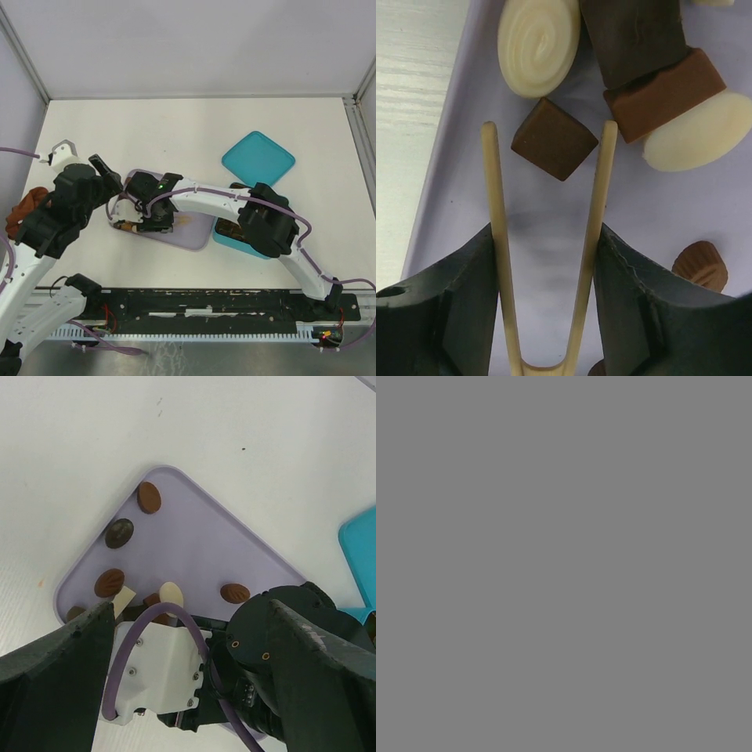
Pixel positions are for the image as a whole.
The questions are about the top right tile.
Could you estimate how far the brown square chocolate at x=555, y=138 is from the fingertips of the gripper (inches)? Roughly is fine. 2 inches.
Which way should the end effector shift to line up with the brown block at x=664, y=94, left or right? Right.
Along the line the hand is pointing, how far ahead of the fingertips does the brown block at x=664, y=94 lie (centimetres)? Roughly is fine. 1 centimetre.
